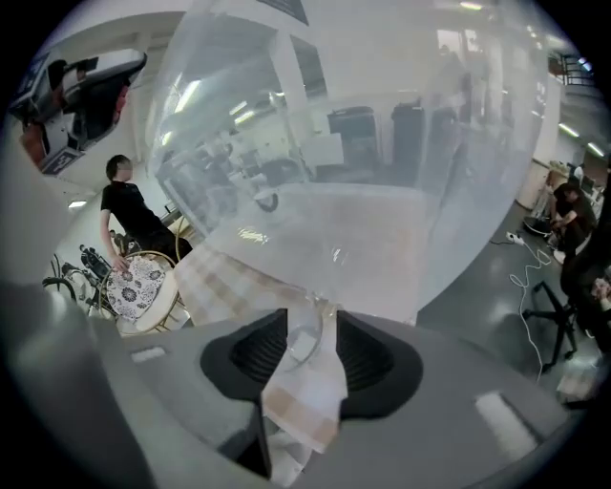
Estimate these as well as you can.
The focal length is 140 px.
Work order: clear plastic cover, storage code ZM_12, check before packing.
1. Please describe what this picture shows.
A fisheye view from a gripper shows a large sheet of clear plastic over a checked cloth in a bright workspace, with a person in black beside a round chair on the left and more people on the right.
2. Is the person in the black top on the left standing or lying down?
The person on the left is upright, leaning a little.
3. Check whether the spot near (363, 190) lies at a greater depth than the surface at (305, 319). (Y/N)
Y
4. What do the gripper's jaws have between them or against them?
Clear, see-through plastic appears to be between the jaws.
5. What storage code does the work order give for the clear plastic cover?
The storage code is ZM_12.
